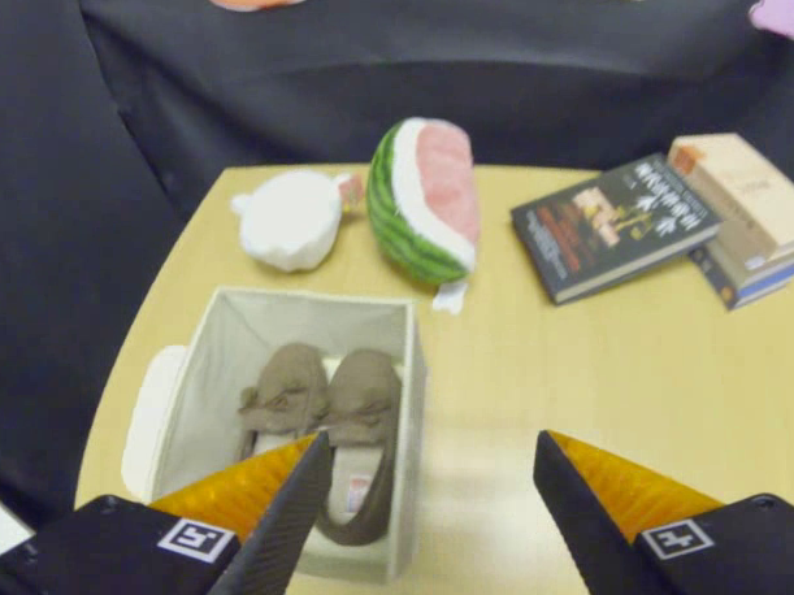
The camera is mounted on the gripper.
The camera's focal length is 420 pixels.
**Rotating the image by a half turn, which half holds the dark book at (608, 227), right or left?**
Left.

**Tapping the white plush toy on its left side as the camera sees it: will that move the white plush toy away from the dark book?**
No.

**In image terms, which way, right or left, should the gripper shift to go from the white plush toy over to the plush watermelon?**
Right.

